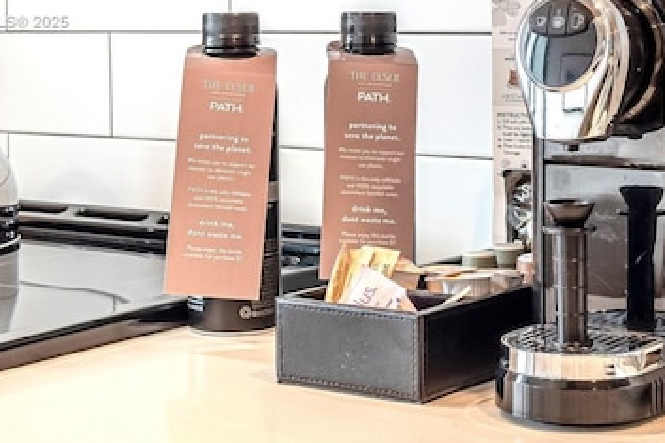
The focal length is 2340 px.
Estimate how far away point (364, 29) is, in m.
1.46
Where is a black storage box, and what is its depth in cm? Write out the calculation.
Pixel: (396, 344)
Edges: (277, 349), (530, 321)
Span in the image = √((530 − 277)² + (349 − 321)²) = 255 px
Real span ≈ 14.1 cm
Distance = focal length × real span / span in the image = 2340 × 14.1 / 255 = 129.4 cm
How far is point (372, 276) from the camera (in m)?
1.34
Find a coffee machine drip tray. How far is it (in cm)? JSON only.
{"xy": [583, 376], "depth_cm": 122.8}
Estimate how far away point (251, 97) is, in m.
1.45
